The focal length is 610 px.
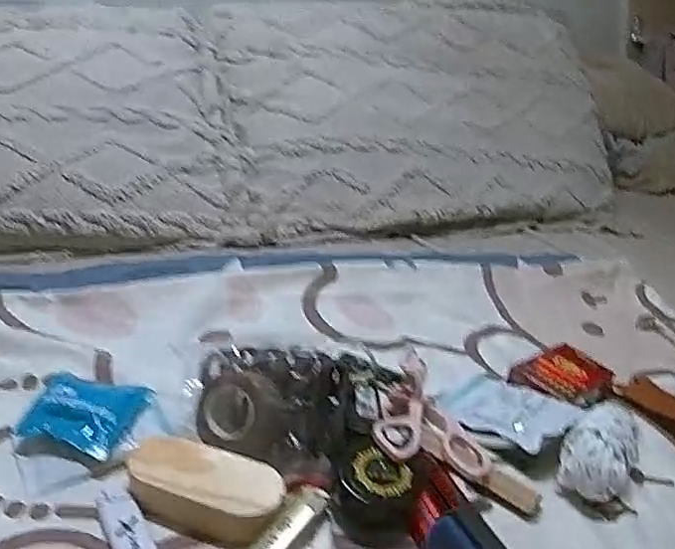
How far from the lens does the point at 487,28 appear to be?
95.7 cm

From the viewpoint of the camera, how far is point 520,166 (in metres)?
0.90

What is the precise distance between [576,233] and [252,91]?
53.0cm

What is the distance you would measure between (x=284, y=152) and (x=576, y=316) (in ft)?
1.38

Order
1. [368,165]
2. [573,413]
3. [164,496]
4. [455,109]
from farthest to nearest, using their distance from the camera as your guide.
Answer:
[455,109]
[368,165]
[573,413]
[164,496]

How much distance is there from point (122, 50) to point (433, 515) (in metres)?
0.67

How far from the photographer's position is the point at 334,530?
0.29 m

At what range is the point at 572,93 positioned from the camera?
0.99 meters

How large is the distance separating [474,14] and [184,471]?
918mm

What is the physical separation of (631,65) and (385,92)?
2.805 feet

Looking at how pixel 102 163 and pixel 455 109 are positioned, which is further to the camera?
pixel 455 109

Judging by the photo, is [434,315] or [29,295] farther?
[434,315]

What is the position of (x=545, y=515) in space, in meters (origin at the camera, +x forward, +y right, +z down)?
(0.317, 0.125, 0.129)

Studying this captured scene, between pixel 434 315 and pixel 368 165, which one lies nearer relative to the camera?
pixel 434 315

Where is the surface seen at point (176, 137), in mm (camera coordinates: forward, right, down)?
(727, -192, -172)

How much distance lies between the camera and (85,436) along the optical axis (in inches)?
12.27

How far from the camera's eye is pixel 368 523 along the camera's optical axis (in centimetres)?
29.1

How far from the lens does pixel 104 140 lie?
0.67m

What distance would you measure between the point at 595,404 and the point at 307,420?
0.25 metres

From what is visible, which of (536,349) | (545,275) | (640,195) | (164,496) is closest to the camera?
(164,496)

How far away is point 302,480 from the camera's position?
30.2 centimetres

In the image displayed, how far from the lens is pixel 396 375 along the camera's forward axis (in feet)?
1.34

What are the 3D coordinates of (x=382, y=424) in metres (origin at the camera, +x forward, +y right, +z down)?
(0.333, 0.027, 0.081)
